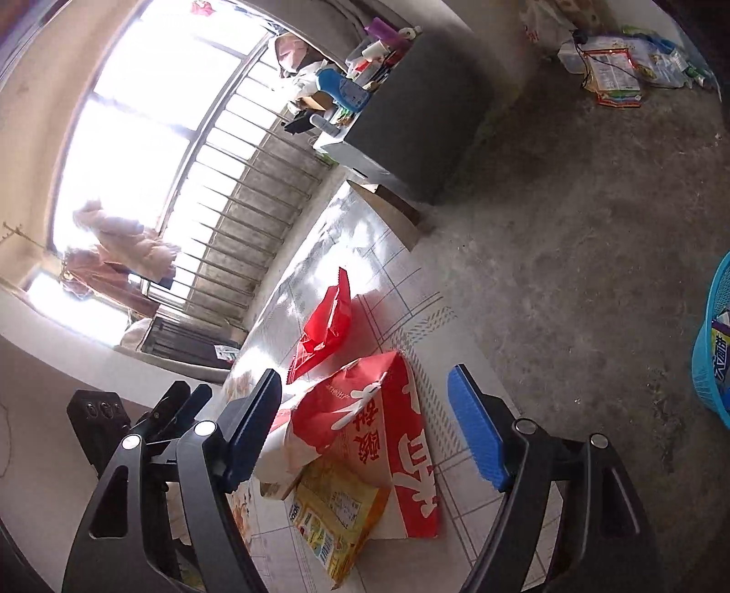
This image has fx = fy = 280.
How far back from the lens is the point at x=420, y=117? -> 788 mm
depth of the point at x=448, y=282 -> 817 mm
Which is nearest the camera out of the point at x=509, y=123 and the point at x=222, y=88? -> the point at x=509, y=123
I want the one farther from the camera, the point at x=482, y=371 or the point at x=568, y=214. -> the point at x=568, y=214
